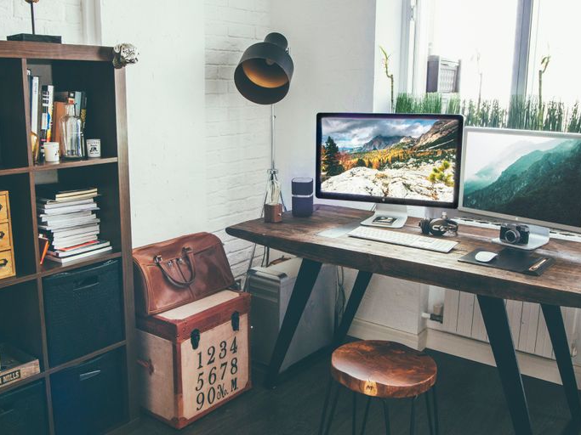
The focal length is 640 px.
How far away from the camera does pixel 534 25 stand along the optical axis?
120 inches

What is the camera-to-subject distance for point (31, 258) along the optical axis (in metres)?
2.24

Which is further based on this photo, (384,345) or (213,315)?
(213,315)

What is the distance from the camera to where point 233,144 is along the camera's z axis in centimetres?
347

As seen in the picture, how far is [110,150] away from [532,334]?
2.07 metres

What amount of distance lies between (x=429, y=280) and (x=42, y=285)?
1.40m

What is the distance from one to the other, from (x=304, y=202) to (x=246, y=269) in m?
0.79

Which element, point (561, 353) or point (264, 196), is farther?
point (264, 196)

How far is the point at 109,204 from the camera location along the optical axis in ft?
8.18

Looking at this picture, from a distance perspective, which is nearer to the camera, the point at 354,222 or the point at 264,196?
the point at 354,222

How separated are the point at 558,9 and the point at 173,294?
2171 millimetres

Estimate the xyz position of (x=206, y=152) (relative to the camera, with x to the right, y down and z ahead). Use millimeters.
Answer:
(-441, -340, 3305)

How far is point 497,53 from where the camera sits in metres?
3.18

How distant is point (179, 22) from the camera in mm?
3031

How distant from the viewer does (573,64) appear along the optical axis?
2.95m

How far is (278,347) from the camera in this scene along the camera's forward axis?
2952mm

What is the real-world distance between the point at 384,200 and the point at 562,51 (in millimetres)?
1066

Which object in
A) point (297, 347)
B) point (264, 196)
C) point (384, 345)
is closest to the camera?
point (384, 345)

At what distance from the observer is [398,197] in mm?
2879

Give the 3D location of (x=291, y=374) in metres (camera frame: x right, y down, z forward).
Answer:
(0.00, 0.77, 3.13)

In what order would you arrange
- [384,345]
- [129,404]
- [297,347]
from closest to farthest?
[384,345], [129,404], [297,347]

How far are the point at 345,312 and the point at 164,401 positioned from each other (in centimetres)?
101

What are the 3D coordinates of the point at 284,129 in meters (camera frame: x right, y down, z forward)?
(-0.04, -0.51, 3.68)
